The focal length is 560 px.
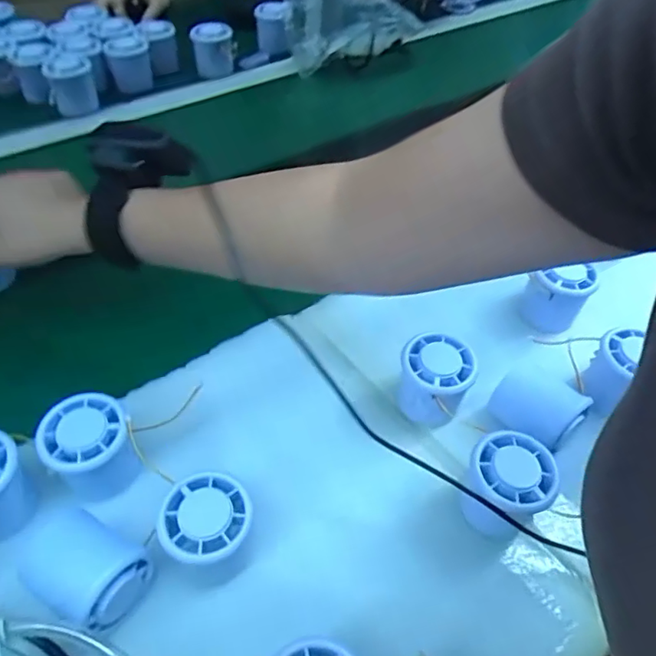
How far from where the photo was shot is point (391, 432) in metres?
0.45

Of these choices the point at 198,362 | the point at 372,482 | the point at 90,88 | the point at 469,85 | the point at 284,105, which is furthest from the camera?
the point at 469,85

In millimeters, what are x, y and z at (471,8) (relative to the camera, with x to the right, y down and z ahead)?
(266, -593, 1039)

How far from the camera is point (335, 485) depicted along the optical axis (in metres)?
0.41

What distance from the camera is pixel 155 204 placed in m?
0.36

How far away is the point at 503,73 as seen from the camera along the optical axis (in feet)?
3.63

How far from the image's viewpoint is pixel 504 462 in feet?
1.21

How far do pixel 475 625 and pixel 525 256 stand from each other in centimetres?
24.3

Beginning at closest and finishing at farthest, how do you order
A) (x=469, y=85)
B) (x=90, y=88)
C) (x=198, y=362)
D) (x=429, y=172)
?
(x=429, y=172), (x=198, y=362), (x=90, y=88), (x=469, y=85)

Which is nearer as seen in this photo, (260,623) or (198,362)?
(260,623)

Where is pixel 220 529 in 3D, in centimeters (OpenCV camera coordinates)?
(-6.3, 11.8, 32.8)

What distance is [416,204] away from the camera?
28.0cm

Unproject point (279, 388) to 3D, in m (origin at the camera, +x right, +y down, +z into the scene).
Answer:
(-0.040, 0.050, 0.461)

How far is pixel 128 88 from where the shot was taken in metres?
0.78

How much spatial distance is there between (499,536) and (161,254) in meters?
0.30

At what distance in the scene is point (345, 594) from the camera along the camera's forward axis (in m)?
0.36

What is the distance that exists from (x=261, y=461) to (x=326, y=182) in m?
0.22

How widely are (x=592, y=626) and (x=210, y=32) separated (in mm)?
798

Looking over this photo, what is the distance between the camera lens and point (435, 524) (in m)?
0.39

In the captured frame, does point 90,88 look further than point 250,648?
Yes

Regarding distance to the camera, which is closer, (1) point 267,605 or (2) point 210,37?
(1) point 267,605

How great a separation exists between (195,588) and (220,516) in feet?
0.19

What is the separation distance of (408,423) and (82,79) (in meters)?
0.60
